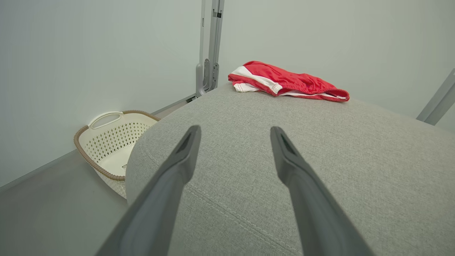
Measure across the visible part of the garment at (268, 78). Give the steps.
True size ≈ 27.6 cm
Edges: (229, 74), (335, 86)
Size in the image = sqrt((335 - 229)^2 + (86 - 74)^2) = 107 px
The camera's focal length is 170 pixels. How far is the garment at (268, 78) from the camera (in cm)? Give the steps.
Depth = focal length * true size / size in the image = 170 * 27.6 / 107 = 43.9 cm
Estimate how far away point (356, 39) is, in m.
0.657
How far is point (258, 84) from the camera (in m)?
0.418
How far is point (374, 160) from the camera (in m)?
0.261
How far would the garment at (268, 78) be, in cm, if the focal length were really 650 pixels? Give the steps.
Depth = focal length * true size / size in the image = 650 * 27.6 / 107 = 167.7 cm
